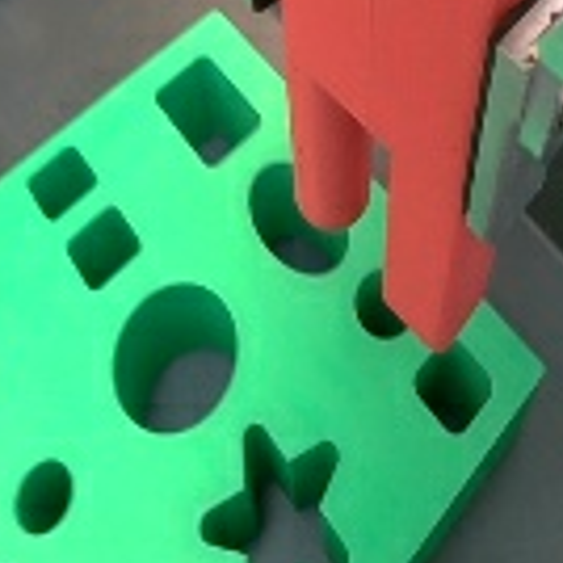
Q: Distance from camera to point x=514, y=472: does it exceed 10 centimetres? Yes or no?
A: Yes.
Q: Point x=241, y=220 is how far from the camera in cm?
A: 31.0 centimetres.
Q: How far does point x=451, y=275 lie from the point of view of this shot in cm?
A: 15.3 centimetres.
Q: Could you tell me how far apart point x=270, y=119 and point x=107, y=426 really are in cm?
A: 13.5 centimetres.
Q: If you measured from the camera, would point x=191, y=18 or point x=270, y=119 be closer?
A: Point x=270, y=119.
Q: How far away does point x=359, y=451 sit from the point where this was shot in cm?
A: 26.2 centimetres.
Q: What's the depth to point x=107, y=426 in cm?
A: 27.7 centimetres.
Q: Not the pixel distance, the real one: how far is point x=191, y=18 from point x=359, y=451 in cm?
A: 26.7 centimetres.
